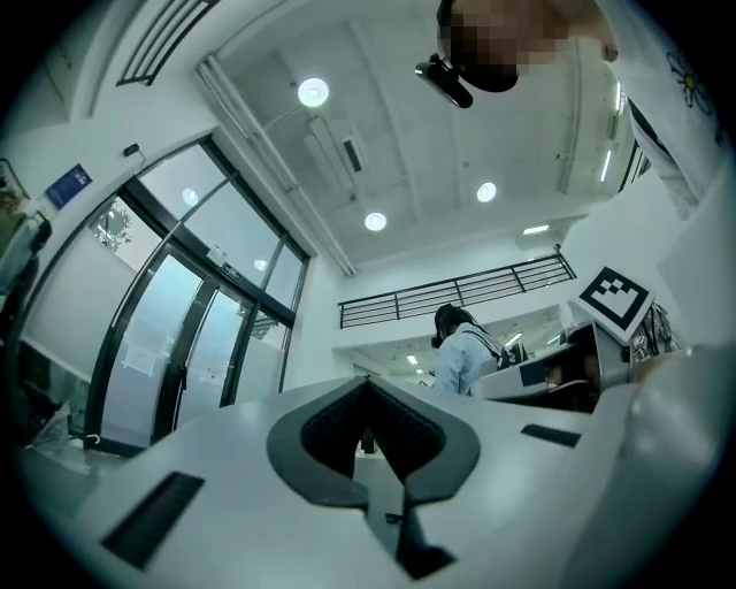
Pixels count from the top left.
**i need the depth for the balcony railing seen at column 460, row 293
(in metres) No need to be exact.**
Approximately 3.78 m.

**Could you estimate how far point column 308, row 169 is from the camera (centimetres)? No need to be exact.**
Approximately 342 cm.

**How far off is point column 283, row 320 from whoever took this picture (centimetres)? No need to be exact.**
Approximately 313 cm.

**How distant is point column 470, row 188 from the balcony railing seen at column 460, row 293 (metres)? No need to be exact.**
Approximately 2.79 m.

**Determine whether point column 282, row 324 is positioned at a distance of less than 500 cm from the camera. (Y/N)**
Y.

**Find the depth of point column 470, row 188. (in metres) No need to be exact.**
Approximately 3.73 m.

